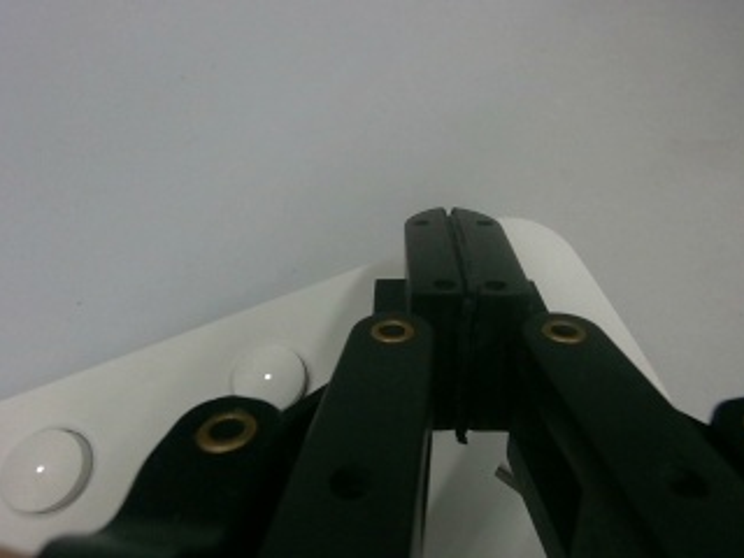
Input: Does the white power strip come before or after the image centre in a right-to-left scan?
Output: After.
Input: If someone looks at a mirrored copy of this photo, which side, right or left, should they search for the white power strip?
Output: Right.
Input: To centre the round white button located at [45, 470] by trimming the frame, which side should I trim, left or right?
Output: Right.
